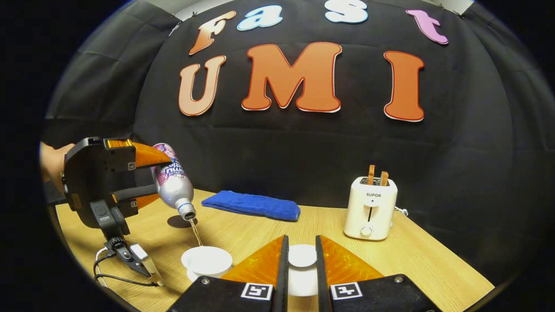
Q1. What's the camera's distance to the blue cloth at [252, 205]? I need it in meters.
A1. It's roughly 0.650 meters from the lens.

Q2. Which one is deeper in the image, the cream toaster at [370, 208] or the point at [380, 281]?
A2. The cream toaster at [370, 208] is more distant.

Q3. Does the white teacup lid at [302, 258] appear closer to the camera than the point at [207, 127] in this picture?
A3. yes

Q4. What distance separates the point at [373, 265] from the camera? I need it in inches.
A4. About 10.4 inches.

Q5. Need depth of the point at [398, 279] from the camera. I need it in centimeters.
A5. 5.3 centimeters.

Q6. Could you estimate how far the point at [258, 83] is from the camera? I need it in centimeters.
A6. It's 67.7 centimeters away.

